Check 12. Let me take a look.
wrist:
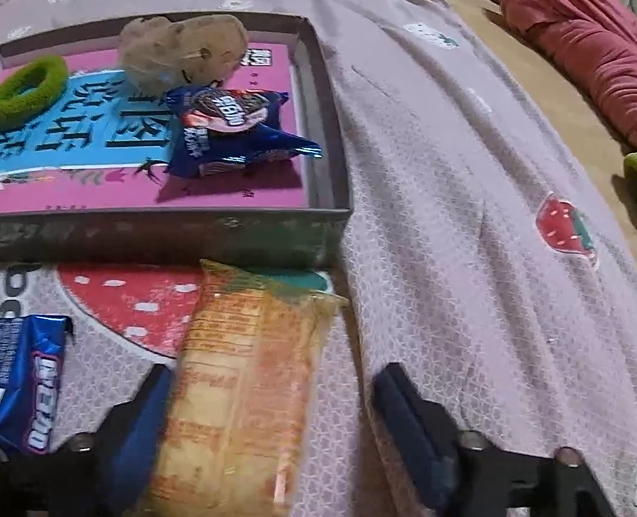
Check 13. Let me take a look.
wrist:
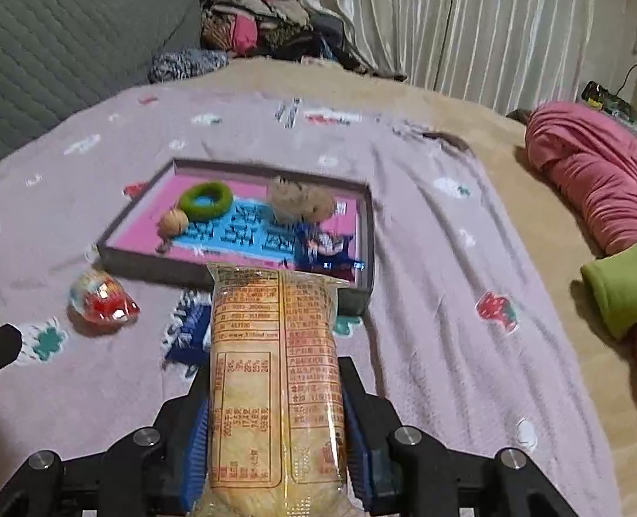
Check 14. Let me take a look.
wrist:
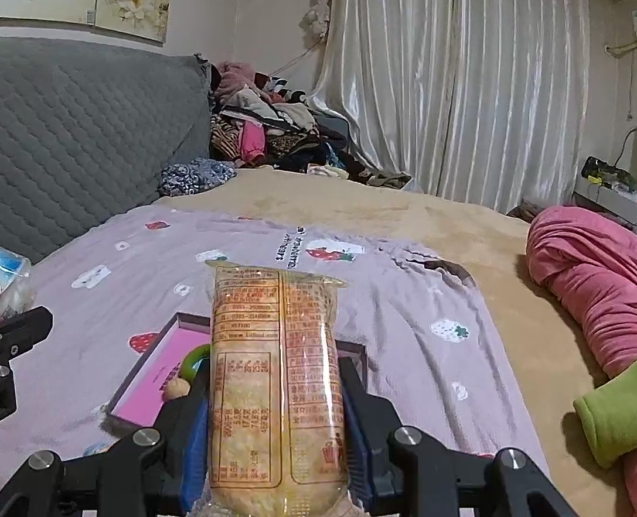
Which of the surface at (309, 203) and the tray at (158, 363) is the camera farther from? The more distant is the surface at (309, 203).
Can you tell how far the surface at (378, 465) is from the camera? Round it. Its depth is about 3 inches.
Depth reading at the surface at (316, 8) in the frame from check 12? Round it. I'd say 13 inches.
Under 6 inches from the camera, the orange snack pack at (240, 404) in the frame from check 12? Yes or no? Yes
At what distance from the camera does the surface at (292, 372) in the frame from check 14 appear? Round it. 4 inches or so.
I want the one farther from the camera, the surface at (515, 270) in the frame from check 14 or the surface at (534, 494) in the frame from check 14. The surface at (515, 270) in the frame from check 14 lies farther out.
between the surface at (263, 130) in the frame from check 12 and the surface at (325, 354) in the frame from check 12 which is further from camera Probably the surface at (263, 130) in the frame from check 12.
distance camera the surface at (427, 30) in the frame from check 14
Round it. That's 86 inches.
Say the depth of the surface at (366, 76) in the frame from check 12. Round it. The surface at (366, 76) in the frame from check 12 sits about 10 inches away.
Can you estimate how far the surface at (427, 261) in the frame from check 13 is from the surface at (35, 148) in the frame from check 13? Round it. Roughly 30 inches.
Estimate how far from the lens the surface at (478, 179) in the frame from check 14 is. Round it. It's about 102 inches away.
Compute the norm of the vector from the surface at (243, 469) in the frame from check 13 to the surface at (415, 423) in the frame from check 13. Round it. Around 9 inches.
